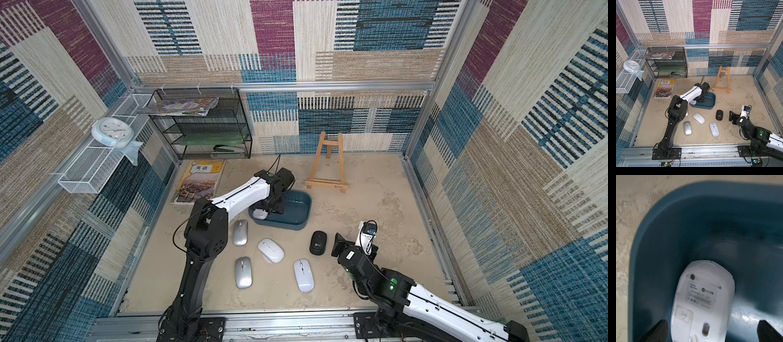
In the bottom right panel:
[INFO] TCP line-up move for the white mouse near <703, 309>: left: 9 millimeters; up: 17 millimeters
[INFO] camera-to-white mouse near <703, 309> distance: 89 millimeters
